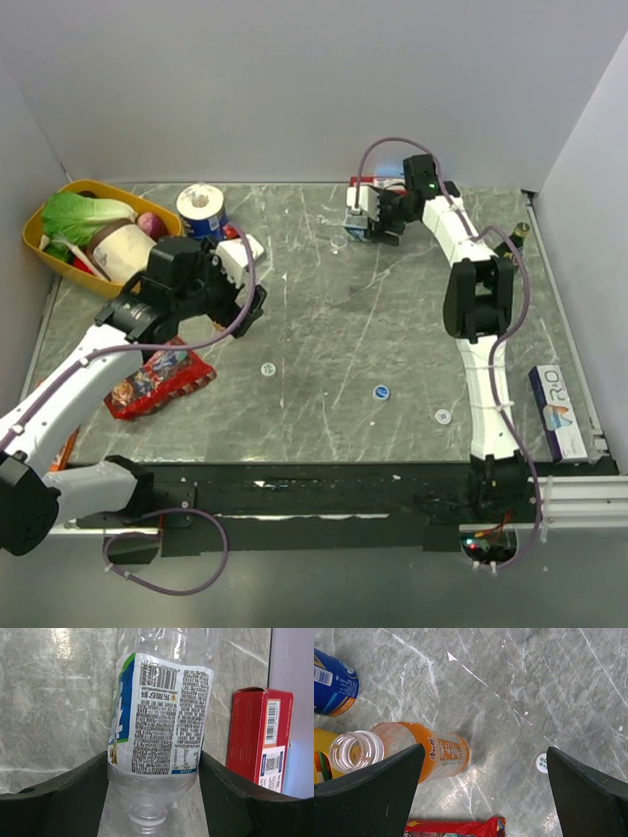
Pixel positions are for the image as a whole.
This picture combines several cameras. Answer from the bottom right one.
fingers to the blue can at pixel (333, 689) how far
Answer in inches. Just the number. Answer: 12.8
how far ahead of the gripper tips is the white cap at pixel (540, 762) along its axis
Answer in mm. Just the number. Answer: 84
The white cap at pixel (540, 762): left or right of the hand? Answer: right
